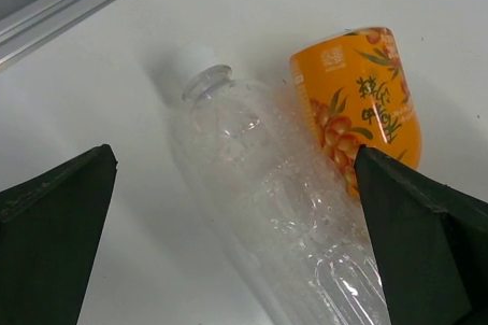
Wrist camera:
axial distance tip to the white cap = 0.09 m
the orange bottle depth = 0.22 m
the orange bottle L/R = right
